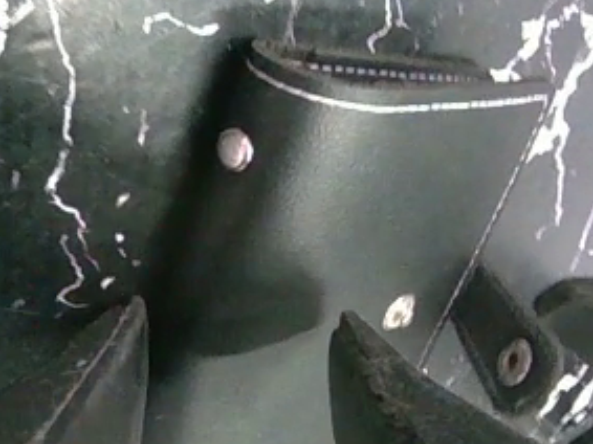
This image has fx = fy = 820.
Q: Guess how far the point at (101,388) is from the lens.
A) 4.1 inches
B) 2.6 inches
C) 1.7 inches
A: A
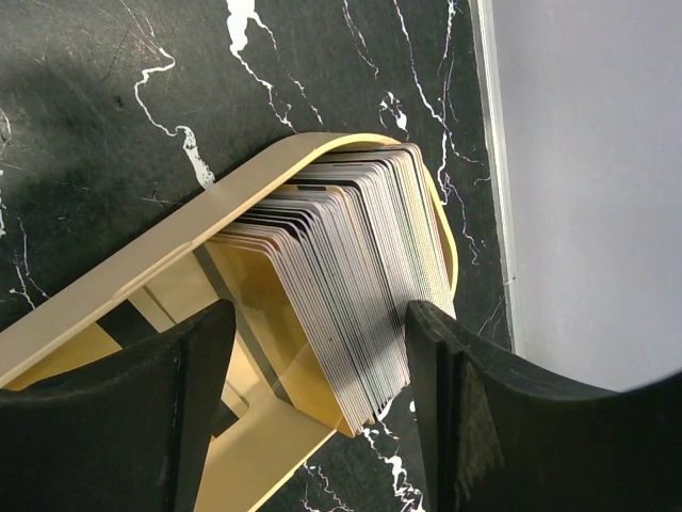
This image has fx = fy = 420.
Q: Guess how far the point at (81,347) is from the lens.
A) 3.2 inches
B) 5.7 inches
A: B
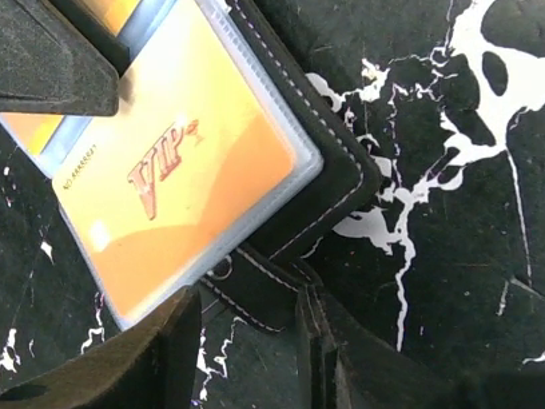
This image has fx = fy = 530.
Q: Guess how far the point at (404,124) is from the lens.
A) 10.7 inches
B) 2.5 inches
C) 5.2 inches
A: C
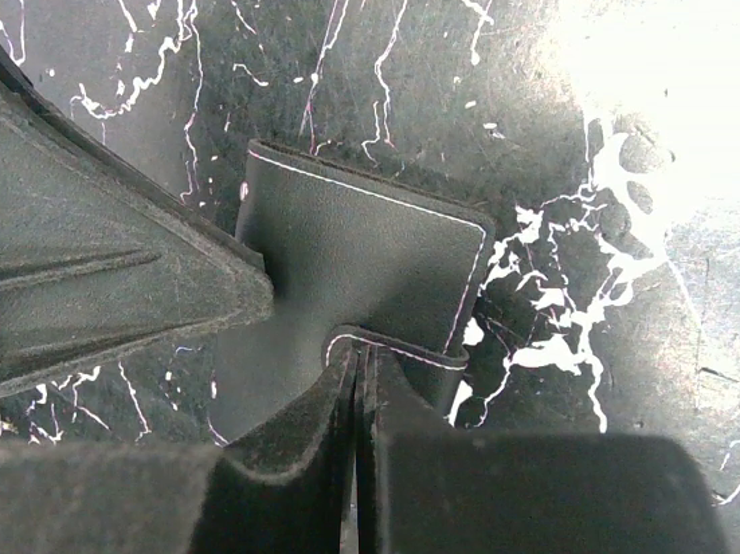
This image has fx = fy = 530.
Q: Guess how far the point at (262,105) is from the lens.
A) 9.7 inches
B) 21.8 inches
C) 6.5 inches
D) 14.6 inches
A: C
